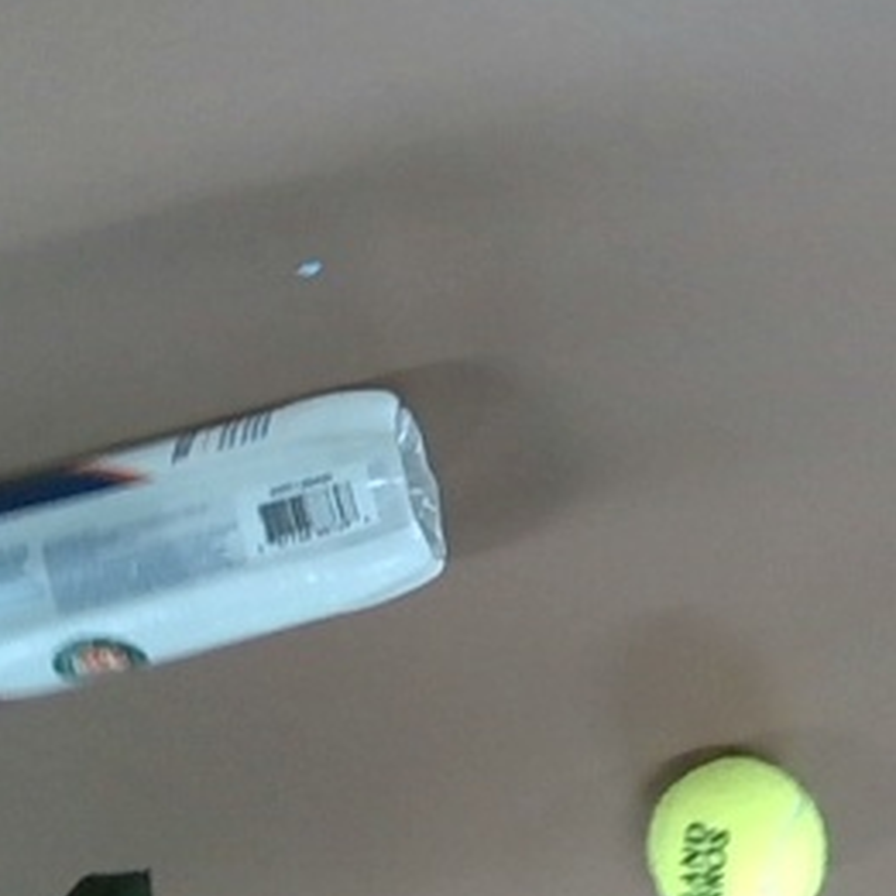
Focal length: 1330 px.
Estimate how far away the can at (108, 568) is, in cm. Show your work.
Real size ~ 7.2 cm
Endpoints: (81, 460), (134, 666)
Size in the image = sqrt((134 - 81)**2 + (666 - 460)**2) = 213 px
Distance from the camera = focal length * real size / size in the image = 1330 * 7.2 / 213 = 45.0 cm
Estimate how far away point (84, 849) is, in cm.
54.0
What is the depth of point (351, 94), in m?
0.460
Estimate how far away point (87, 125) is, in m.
0.457
